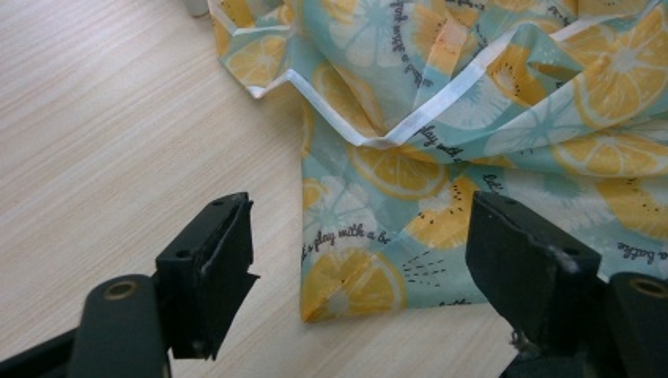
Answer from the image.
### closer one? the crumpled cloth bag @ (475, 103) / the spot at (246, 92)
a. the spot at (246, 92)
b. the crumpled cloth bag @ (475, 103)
b

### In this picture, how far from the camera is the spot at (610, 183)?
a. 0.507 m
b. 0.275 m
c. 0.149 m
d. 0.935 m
c

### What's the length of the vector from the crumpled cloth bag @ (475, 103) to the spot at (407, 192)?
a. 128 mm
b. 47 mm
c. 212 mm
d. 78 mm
b

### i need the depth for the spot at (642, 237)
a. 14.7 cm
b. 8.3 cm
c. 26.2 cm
a

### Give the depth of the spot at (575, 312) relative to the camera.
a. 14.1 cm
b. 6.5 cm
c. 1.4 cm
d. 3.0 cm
b

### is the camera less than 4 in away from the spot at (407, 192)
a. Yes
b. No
b

